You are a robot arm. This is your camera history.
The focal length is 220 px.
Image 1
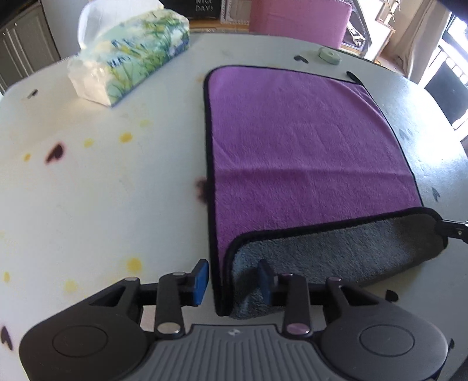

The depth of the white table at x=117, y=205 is 7.2 inches.
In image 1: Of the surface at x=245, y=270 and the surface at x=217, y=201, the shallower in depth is the surface at x=245, y=270.
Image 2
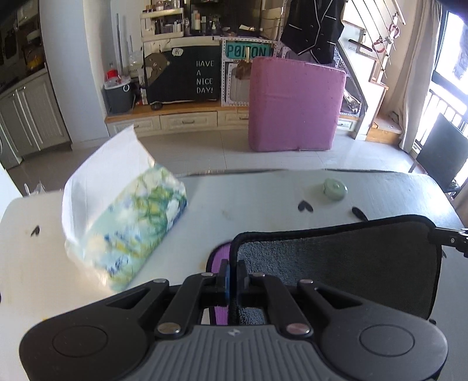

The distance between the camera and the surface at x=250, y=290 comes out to 3.9 inches.
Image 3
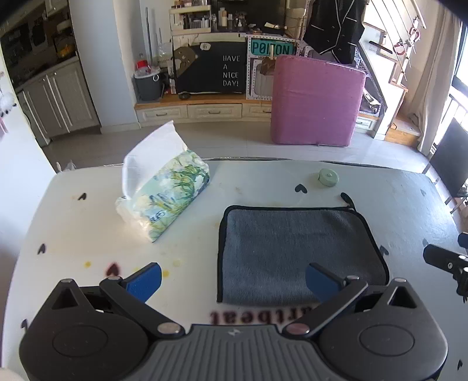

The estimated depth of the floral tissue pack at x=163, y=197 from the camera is 14.0 inches.
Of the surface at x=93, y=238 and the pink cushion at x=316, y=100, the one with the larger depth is the pink cushion at x=316, y=100.
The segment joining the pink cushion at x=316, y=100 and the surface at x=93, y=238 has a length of 66.4 inches.
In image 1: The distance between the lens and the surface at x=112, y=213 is 7.1 inches.
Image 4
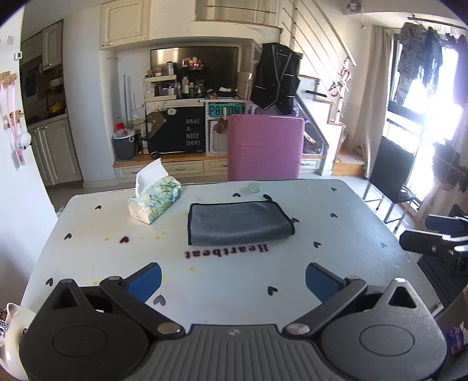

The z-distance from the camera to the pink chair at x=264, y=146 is 78.5 inches.
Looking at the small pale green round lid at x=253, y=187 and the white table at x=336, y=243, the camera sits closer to the white table.
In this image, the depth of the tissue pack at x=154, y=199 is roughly 24.8 inches.
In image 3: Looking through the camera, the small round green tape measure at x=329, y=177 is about 18.3 inches away.
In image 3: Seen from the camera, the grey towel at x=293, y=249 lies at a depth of 14.3 inches.
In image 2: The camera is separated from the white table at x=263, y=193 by 14.8 inches.
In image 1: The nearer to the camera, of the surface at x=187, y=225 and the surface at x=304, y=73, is the surface at x=187, y=225.
